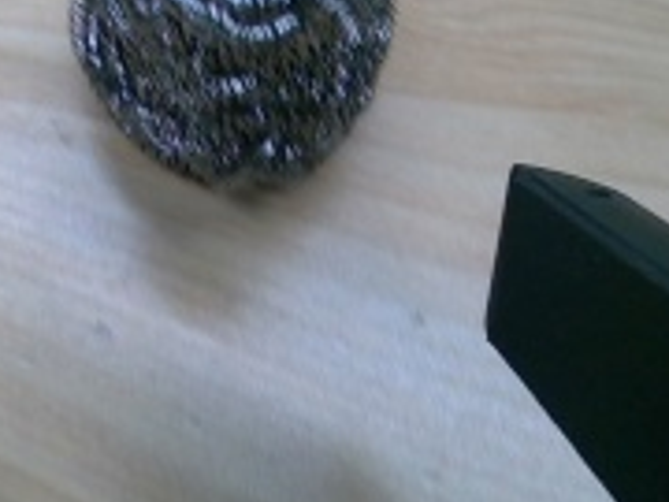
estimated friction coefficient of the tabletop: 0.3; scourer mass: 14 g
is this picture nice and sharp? no, it's fairly blurry and soft all over.
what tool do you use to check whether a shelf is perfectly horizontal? a spirit level
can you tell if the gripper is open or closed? not for sure, since only one dark piece that might be a finger is in view and no second one shows.
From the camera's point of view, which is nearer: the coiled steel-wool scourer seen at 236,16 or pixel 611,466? Pixel 611,466
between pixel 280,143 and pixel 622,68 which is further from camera Pixel 622,68
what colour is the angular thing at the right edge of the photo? it's black, or very close to it.
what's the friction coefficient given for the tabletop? 0.3
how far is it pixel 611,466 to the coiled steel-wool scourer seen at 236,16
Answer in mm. Around 76 millimetres
